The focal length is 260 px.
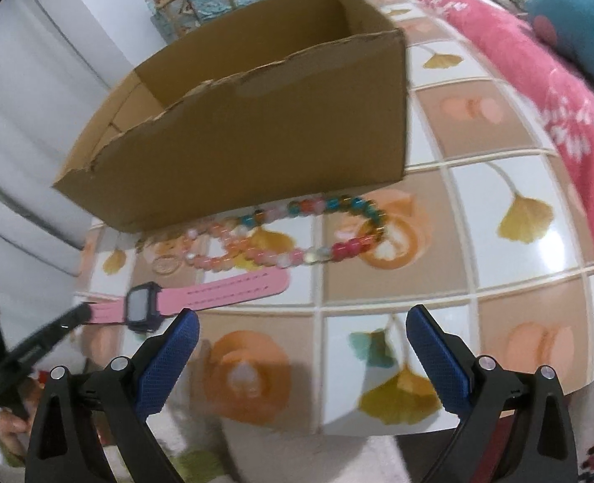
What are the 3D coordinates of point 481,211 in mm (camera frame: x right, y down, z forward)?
(127, -20, 143)

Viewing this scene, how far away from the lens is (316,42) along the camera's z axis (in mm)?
260

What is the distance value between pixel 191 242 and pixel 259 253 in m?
0.075

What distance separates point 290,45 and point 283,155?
0.229m

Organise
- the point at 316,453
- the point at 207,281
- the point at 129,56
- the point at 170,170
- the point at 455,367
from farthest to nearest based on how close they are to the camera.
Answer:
the point at 129,56 → the point at 207,281 → the point at 170,170 → the point at 316,453 → the point at 455,367

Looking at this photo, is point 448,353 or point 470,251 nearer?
point 448,353

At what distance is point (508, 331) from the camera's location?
0.357ft

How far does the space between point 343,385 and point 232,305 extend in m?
0.094

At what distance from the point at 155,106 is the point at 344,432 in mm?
448

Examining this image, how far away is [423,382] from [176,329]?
133 millimetres

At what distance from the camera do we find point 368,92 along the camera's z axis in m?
0.109

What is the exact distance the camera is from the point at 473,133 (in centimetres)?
16.2

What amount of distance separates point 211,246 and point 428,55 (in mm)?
322

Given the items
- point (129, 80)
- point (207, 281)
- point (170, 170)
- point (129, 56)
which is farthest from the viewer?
point (129, 56)

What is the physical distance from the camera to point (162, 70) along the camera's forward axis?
10.62 inches

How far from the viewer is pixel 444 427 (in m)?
0.102

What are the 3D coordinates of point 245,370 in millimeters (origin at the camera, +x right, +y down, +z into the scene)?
(-34, 86, 154)

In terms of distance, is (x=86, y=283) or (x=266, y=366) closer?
(x=266, y=366)

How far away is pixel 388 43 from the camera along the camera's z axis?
8.2 cm

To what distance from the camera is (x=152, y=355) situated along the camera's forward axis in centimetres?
7.1

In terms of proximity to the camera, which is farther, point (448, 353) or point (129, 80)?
point (129, 80)

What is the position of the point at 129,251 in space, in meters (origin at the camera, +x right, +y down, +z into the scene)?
(-0.192, 0.012, 0.247)

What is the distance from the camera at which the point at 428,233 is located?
15.4cm
